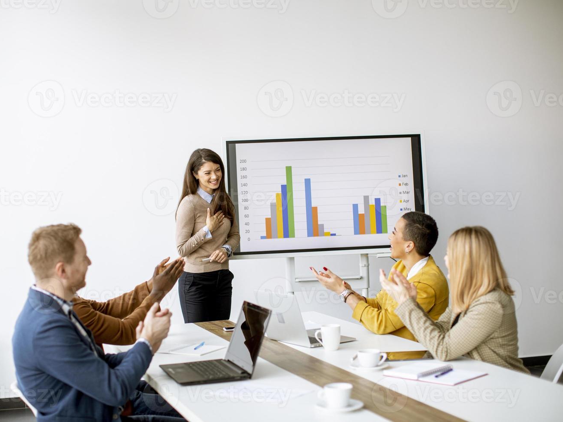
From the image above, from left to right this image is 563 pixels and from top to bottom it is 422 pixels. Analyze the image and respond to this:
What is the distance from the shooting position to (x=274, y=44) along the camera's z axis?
4109mm

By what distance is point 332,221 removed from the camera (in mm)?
3655

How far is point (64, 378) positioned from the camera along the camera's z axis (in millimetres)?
1507

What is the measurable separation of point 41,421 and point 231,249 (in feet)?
6.25

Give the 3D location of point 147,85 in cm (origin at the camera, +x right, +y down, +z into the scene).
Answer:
(-97, -91, 395)

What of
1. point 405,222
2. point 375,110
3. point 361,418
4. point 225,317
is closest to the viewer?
point 361,418

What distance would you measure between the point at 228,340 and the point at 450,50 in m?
3.17

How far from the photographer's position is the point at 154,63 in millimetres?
3964

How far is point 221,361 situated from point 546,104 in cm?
379

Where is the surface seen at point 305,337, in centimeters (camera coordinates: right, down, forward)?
(9, 49, 212)

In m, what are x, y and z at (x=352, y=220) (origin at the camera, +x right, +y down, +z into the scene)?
(0.48, 0.07, 3.67)

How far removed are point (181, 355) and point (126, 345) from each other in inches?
9.5

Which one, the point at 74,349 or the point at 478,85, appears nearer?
the point at 74,349

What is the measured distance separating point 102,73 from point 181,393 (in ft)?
9.51

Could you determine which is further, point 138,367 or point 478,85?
point 478,85

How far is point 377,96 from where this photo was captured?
424 centimetres

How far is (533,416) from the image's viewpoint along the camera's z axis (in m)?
1.36

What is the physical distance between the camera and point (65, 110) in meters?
3.86

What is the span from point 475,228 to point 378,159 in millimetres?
1840

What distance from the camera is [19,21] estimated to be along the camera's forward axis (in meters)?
3.82

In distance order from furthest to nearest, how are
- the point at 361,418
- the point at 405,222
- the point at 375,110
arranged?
the point at 375,110 → the point at 405,222 → the point at 361,418

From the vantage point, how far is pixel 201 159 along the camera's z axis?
333 centimetres

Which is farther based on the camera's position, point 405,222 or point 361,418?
point 405,222
